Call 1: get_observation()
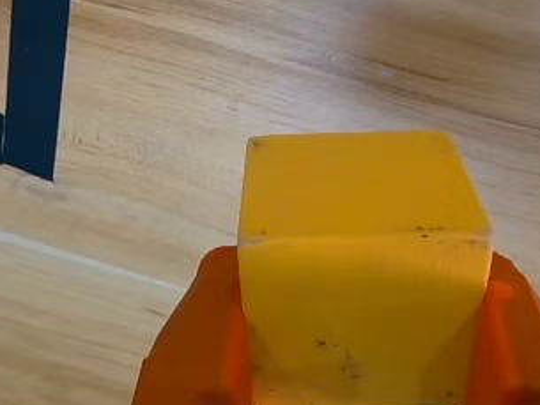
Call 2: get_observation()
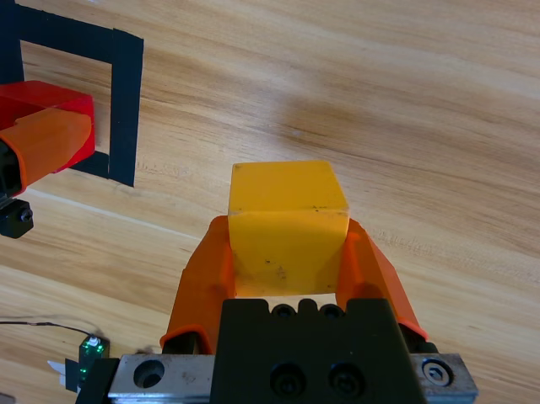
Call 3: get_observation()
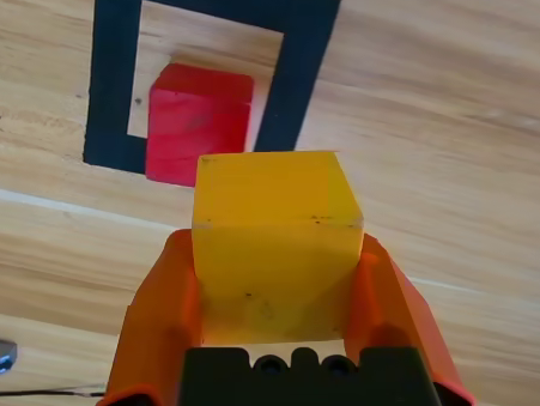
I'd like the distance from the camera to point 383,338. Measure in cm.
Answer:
9.9 cm
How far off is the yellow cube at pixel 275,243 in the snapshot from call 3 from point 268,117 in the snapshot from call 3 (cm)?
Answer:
12.0 cm
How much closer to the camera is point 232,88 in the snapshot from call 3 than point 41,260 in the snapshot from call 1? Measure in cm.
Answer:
8.1 cm
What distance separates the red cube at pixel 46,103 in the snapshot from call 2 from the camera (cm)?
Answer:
18.4 cm
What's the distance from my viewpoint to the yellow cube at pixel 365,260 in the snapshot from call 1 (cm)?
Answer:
11.5 cm
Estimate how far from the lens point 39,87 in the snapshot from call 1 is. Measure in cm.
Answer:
24.8 cm
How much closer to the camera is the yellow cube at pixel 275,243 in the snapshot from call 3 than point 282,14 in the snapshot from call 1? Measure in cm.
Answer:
10.2 cm
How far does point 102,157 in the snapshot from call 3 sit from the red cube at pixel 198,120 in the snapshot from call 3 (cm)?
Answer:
7.8 cm
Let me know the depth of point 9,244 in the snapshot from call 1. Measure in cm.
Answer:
27.7 cm
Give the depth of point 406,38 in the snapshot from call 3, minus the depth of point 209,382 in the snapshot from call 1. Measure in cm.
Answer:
10.6 cm
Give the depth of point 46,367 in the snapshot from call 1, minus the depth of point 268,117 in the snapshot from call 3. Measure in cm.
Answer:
7.2 cm
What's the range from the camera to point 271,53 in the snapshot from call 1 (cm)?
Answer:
22.4 cm
